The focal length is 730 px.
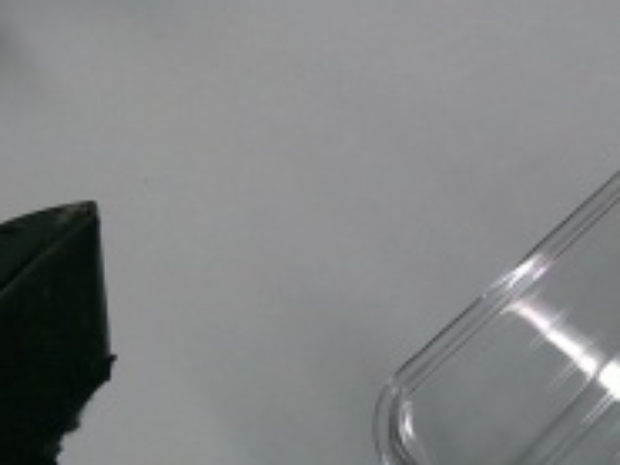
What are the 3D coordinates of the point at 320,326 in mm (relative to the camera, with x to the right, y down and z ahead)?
(3, 25, 200)

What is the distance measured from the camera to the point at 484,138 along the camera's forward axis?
0.221 m

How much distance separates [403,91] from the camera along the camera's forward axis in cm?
24.1

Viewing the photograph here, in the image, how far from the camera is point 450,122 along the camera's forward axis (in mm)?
229

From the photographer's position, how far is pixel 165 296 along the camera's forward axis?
8.58 inches

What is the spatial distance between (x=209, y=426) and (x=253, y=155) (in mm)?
90

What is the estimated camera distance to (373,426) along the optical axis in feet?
0.581

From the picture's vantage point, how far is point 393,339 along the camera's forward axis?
0.192 meters

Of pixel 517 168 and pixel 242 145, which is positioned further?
pixel 242 145

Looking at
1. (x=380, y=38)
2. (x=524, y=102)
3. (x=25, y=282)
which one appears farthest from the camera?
(x=380, y=38)

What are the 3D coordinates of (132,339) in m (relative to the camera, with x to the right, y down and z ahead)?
(-0.049, 0.030, 0.212)

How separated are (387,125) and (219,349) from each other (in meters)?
0.088

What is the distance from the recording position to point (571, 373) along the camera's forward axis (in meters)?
0.174

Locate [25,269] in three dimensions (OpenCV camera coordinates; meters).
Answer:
(-0.027, 0.003, 0.074)

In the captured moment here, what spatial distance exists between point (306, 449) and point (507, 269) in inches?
2.74

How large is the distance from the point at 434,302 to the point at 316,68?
10.4cm

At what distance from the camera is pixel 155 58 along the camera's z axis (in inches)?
11.13

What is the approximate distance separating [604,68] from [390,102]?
0.071m

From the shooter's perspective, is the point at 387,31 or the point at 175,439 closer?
the point at 175,439

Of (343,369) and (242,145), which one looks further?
(242,145)

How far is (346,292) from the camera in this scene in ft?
0.667

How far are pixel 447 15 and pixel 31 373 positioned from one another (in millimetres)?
218

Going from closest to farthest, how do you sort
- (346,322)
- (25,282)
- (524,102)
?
(25,282) < (346,322) < (524,102)
